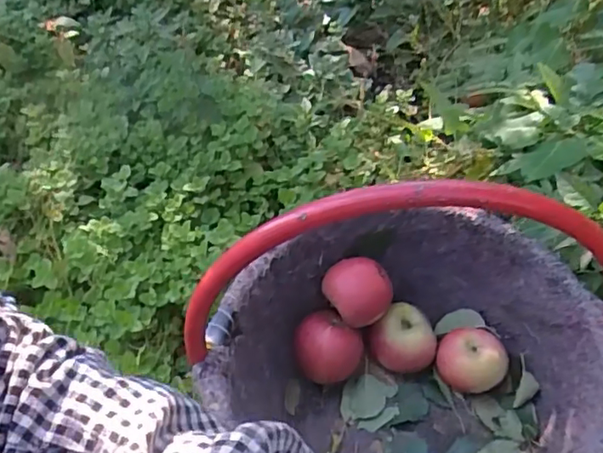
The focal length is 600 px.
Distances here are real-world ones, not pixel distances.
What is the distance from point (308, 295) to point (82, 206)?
1.173ft

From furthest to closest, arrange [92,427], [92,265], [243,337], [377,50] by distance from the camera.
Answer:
[377,50], [92,265], [243,337], [92,427]

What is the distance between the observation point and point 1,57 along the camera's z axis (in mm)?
1078

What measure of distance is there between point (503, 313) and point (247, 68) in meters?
0.619

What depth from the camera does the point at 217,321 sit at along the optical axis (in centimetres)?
58.6

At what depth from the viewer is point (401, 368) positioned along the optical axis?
2.356ft

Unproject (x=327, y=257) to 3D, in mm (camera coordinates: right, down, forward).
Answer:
(30, 36, 705)

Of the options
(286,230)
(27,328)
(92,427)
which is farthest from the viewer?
(286,230)

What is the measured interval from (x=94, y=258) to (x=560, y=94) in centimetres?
58.2

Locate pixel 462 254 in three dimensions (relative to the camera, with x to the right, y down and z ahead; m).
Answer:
(0.185, 0.032, 0.688)

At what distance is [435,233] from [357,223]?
0.090 meters

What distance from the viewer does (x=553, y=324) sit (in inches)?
24.27

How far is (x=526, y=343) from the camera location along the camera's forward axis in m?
0.686

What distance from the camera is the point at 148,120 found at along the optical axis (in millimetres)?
940

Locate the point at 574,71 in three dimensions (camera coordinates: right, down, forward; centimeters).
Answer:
(29.7, -16.9, 65.0)

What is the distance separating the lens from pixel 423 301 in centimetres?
75.5

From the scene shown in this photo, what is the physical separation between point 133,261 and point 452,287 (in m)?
0.401

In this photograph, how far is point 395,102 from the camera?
38.73 inches

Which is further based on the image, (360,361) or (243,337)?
(360,361)

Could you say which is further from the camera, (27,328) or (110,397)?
(27,328)

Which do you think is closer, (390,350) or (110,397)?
(110,397)

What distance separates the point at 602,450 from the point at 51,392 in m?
0.409

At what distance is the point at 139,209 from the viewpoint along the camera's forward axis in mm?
821
